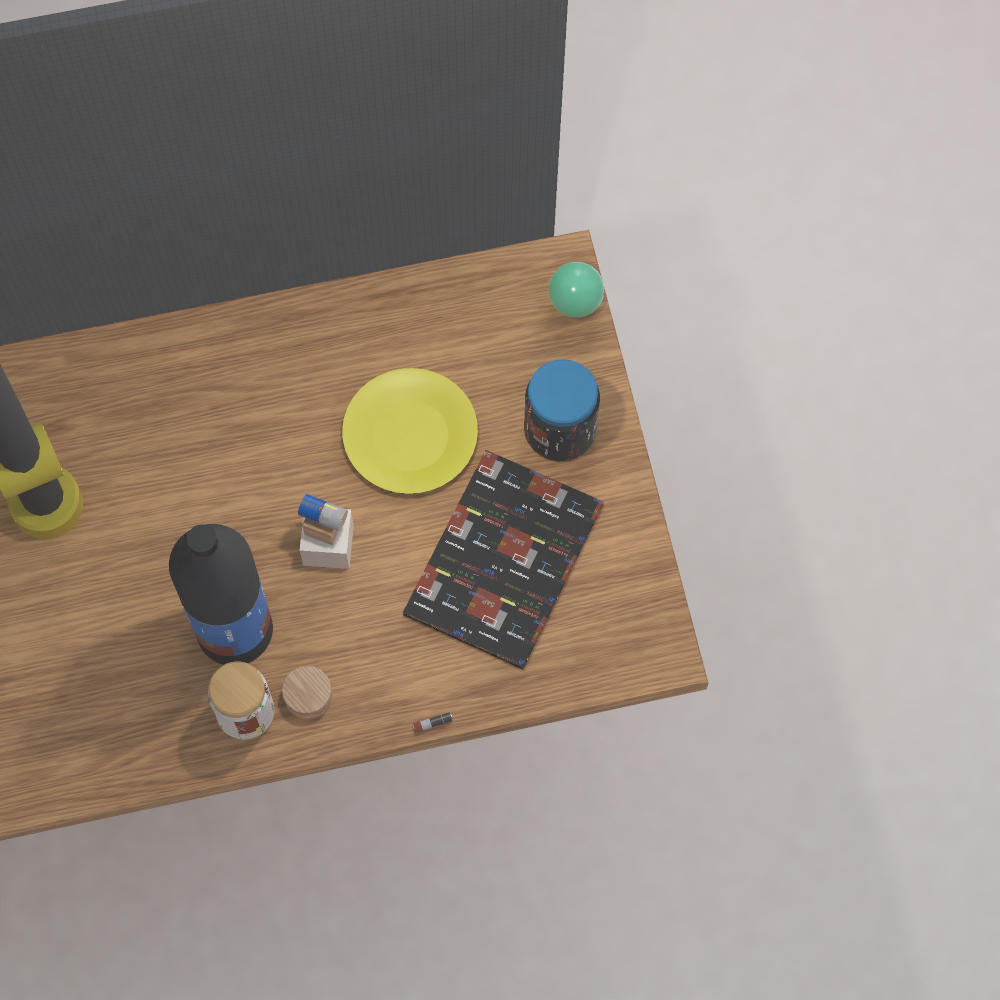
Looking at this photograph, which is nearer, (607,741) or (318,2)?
(318,2)

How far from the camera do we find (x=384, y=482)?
8.483 ft

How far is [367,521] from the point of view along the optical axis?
101.84 inches

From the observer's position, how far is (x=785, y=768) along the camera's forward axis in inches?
131.07

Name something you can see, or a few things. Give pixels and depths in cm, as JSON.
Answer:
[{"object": "plate", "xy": [410, 430], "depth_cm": 262.3}, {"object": "bottle", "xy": [221, 593], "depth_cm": 230.1}]

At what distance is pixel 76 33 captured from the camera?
95.81 inches

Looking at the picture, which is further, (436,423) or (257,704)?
(436,423)

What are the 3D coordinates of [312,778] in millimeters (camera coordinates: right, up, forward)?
(-281, -417, 3321)

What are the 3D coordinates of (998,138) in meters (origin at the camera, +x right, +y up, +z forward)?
(0.834, 0.605, 3.709)

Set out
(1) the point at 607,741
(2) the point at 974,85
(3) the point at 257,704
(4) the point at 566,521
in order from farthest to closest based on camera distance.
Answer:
(2) the point at 974,85
(1) the point at 607,741
(4) the point at 566,521
(3) the point at 257,704

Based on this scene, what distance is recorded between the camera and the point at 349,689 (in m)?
2.516

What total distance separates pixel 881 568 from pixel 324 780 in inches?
36.17

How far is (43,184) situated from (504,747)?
113.5cm

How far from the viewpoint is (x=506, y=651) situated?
2.522m

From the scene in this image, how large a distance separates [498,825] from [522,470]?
0.869 metres

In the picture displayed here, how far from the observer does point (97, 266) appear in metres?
2.934

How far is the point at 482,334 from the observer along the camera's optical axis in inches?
105.18

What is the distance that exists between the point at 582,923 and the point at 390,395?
3.269 ft
